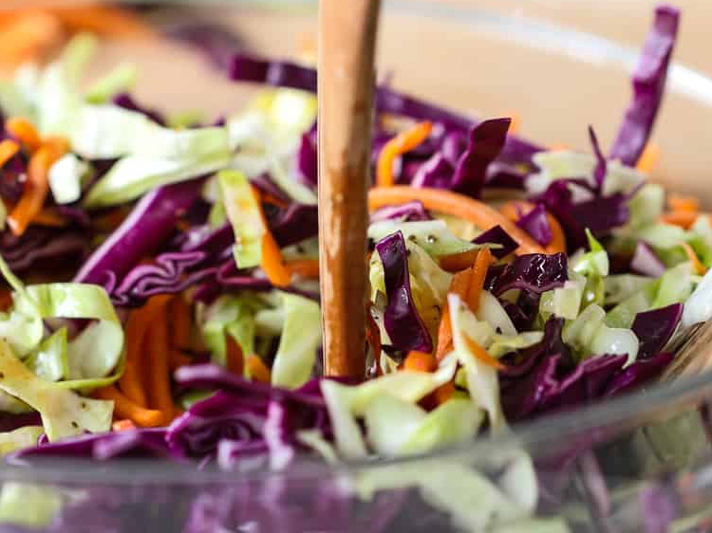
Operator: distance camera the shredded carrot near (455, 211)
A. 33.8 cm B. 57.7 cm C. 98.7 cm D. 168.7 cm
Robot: B
